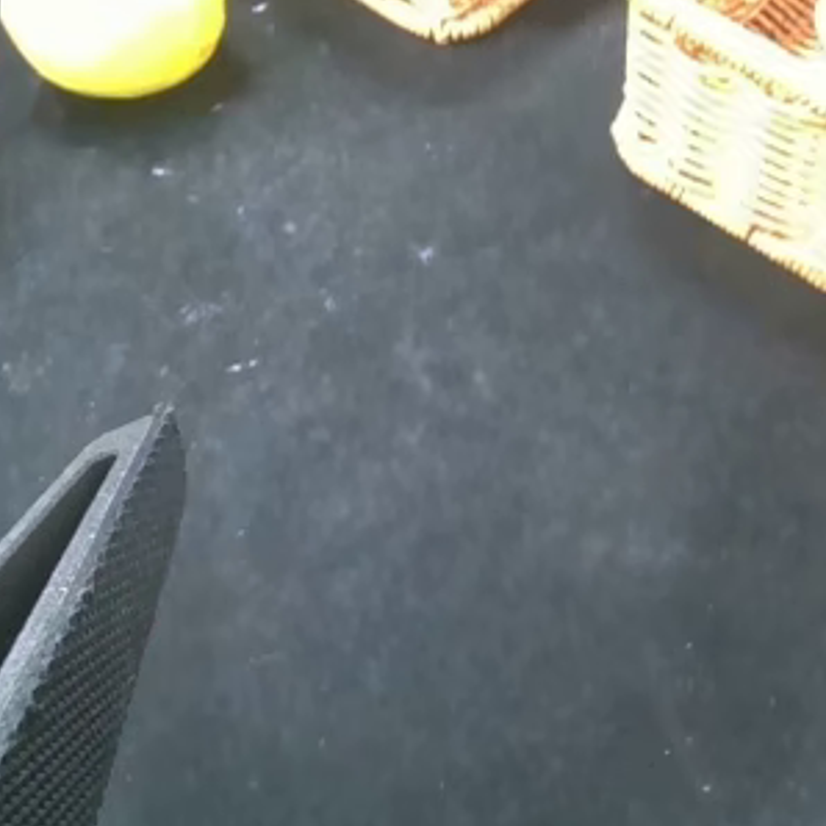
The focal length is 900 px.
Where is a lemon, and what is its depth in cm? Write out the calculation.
Pixel: (120, 40)
Opposite edges: (12, 41), (217, 41)
Span in pixels = 217 - 12 = 205 px
True span ≈ 7.5 cm
Distance from the camera = focal length · true span / span in pixels = 900 · 7.5 / 205 = 32.9 cm
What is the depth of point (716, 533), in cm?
25.2
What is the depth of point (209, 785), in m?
0.244
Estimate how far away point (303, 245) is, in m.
0.320
